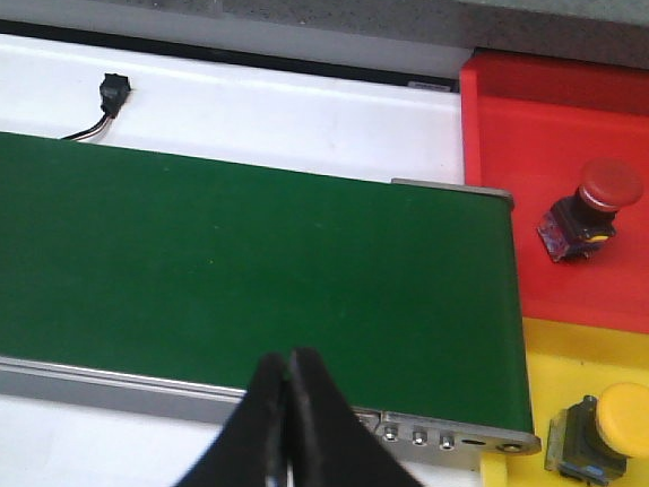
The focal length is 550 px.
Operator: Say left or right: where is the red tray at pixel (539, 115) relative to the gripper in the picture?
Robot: Right.
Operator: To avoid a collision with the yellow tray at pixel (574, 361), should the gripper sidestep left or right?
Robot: Left.
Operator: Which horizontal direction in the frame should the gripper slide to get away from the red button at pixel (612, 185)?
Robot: Left.
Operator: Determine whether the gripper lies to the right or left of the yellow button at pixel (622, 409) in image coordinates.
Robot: Left.
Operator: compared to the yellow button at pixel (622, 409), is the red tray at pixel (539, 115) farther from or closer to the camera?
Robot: Farther.
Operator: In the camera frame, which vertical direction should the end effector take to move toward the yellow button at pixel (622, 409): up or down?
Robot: Down.
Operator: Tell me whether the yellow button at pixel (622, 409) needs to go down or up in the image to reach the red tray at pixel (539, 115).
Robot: Up.
